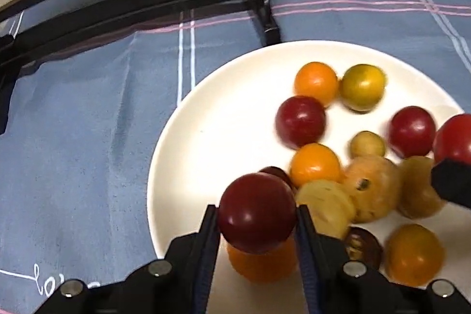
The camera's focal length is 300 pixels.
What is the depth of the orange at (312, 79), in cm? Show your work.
Actual size ≈ 3.6 cm
Edges: (296, 73), (338, 90)
Apparent size = sqrt((338 - 296)^2 + (90 - 73)^2) = 45 px
Depth = focal length * actual size / apparent size = 300 * 3.6 / 45 = 24.0 cm
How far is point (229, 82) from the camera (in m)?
0.239
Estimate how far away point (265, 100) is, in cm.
24.5
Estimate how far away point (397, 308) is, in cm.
6.3
